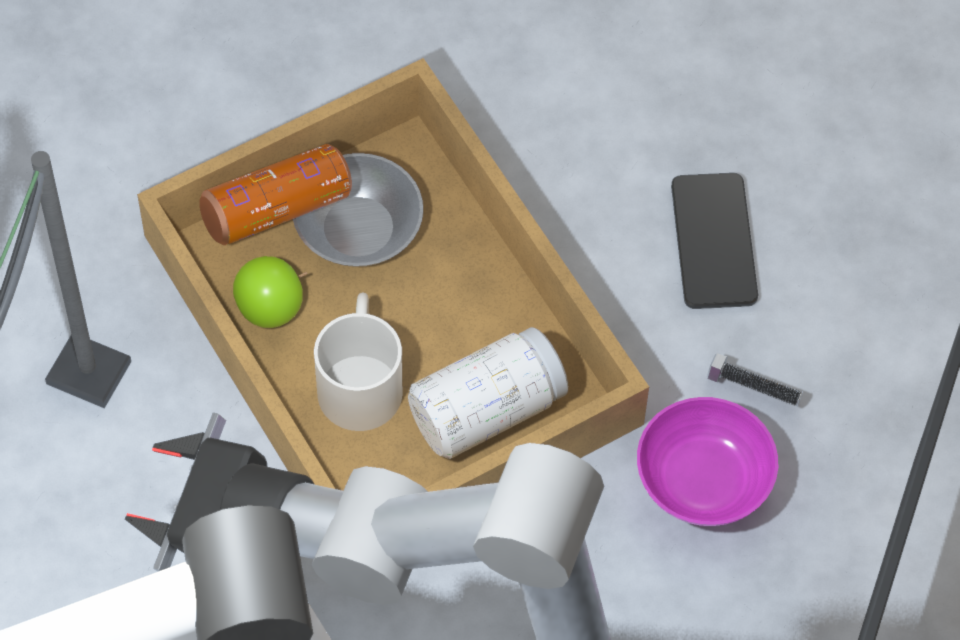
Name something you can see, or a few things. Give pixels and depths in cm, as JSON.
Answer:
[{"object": "jar", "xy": [487, 392], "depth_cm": 251.8}]

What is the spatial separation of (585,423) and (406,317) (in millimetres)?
222

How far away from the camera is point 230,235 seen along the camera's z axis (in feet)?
8.465

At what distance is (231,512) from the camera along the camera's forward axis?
185.9cm

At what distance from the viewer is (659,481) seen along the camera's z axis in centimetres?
255.1

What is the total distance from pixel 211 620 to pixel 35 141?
992mm

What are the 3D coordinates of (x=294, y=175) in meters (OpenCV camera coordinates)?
(-0.168, -0.131, 2.601)

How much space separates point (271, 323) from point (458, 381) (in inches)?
7.52

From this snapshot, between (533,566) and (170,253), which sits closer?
(533,566)

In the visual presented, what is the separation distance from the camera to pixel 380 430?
257.8 cm

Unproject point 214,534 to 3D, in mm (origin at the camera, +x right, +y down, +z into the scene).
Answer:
(-172, 139, 1856)

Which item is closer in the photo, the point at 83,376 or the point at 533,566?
the point at 533,566

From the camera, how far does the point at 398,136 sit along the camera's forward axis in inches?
107.42

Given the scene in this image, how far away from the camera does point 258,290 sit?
2.575 meters

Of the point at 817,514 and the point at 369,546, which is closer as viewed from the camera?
the point at 369,546

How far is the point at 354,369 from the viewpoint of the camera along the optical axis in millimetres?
2603

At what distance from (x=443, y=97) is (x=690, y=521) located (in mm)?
469

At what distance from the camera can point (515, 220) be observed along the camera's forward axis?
2.611 meters
